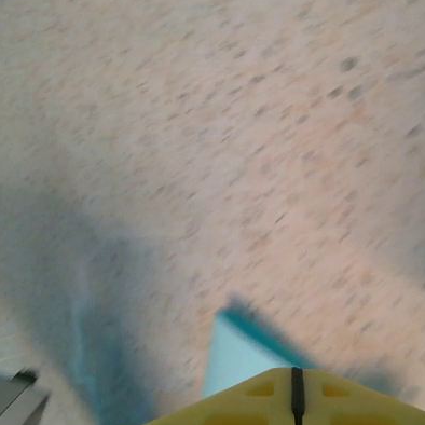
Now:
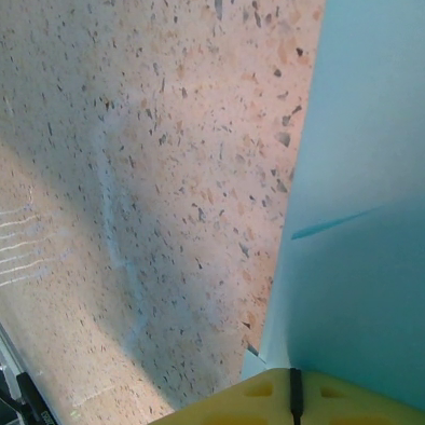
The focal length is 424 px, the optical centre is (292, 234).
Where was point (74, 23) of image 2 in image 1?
[97, 278]
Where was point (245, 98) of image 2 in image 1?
[173, 348]
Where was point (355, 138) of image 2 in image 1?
[208, 376]
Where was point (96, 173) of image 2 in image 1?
[96, 351]
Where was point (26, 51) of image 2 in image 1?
[61, 271]
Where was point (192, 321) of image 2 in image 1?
out of view
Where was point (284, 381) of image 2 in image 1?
on the gripper
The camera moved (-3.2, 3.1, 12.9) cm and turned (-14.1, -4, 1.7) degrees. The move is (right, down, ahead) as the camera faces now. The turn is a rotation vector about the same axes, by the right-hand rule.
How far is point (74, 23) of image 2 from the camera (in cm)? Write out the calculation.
Match in image 1: (97, 278)
Lens distortion: small
With the camera's turn undone = (97, 278) rotated by (14.1, 4, -1.7) degrees = (131, 179)
Disparity in y = 179 - 23 = 156 px
Pixels from centre = 179 - 234 = -55 px
Depth = (focal length * move down - pixels from centre * move ahead) / disparity = (424 * 3.1 - (-55) * 12.9) / 156 = (1314.4 - (-709.5)) / 156 = 2023.9 / 156 = 13.0 cm
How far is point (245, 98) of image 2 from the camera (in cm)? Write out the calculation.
Match in image 1: (173, 348)
Lens distortion: small
With the camera's turn undone = (173, 348) rotated by (14.1, 4, -1.7) degrees = (210, 243)
Disparity in y = 243 - 98 = 145 px
Pixels from centre = 243 - 234 = 9 px
Depth = (focal length * move down - pixels from centre * move ahead) / disparity = (424 * 3.1 - 9 * 12.9) / 145 = (1314.4 - 116.1) / 145 = 1198.3 / 145 = 8.3 cm
